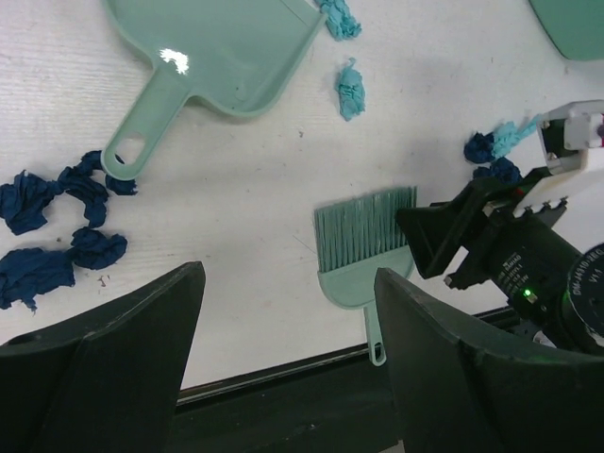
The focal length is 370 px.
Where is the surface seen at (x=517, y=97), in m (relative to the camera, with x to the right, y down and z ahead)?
(0.263, -0.161, 0.444)

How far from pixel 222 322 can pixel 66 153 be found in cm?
18.0

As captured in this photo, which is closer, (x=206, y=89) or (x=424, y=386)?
(x=424, y=386)

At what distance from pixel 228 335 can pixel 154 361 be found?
0.793 feet

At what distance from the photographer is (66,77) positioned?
244 millimetres

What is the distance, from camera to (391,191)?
38.2 centimetres

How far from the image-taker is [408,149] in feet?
1.261

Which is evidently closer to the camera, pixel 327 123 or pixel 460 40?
pixel 327 123

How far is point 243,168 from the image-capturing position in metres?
0.310

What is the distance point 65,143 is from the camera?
0.251 metres

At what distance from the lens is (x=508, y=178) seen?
43.8 cm

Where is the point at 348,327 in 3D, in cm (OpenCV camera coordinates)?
(5.2, 10.3, 39.5)

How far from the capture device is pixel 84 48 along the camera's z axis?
245mm

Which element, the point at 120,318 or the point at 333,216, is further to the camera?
the point at 333,216

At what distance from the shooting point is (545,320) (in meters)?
0.243

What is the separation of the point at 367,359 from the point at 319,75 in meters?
0.300

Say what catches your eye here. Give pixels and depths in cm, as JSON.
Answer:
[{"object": "table", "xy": [255, 179], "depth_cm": 31.7}]

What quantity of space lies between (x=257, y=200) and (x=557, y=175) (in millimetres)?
218
